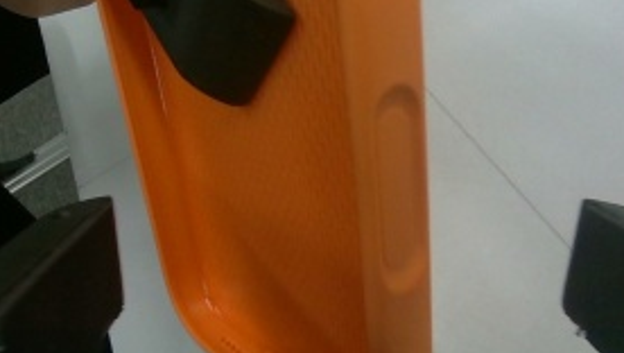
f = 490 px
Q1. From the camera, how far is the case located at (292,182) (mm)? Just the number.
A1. 78

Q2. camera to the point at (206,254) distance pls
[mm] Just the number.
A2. 115

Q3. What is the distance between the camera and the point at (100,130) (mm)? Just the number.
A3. 316

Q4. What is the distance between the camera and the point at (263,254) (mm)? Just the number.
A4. 93

